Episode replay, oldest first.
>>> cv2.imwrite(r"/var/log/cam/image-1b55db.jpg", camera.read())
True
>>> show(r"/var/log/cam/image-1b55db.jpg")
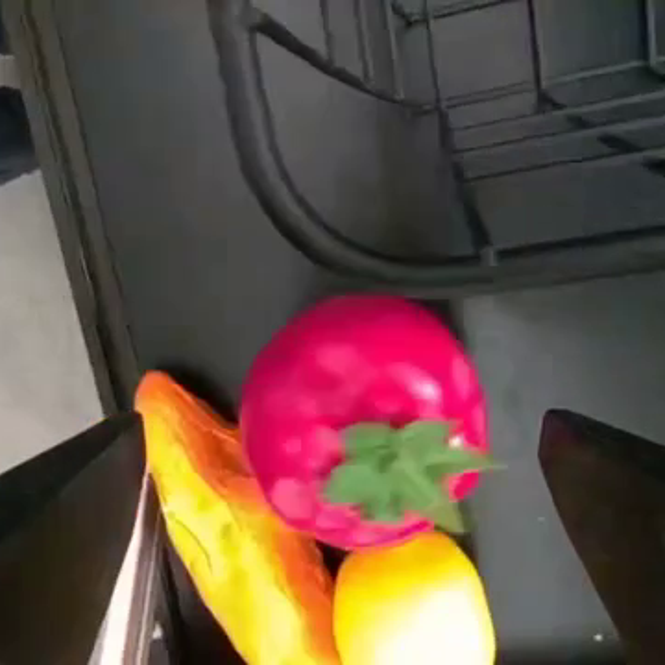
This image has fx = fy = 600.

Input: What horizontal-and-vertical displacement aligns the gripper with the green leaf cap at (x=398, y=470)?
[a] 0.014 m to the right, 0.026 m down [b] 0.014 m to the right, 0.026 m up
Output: [a] 0.014 m to the right, 0.026 m down
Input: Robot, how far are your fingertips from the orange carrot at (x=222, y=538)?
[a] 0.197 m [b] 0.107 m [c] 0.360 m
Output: [b] 0.107 m
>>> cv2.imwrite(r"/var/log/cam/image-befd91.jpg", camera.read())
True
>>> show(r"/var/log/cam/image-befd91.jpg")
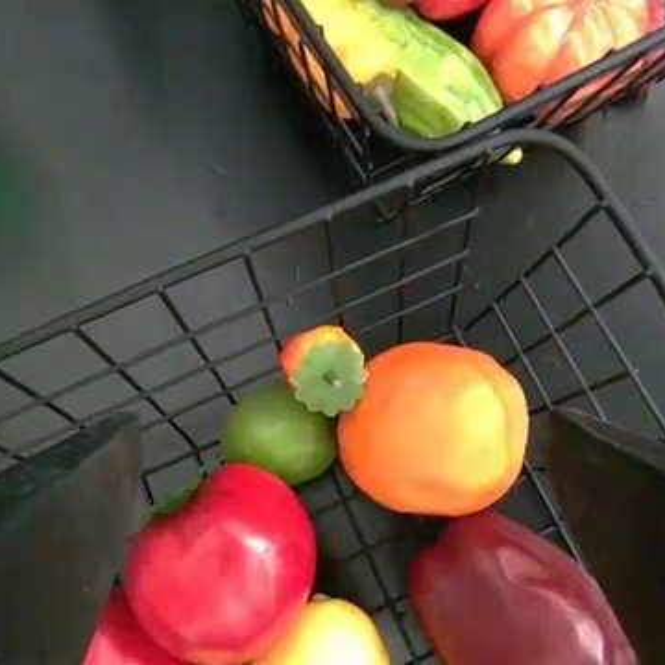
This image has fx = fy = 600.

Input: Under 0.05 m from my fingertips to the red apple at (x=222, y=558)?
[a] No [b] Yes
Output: [a] No
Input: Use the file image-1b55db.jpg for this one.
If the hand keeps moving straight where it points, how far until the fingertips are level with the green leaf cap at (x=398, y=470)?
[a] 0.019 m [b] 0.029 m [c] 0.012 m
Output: [b] 0.029 m
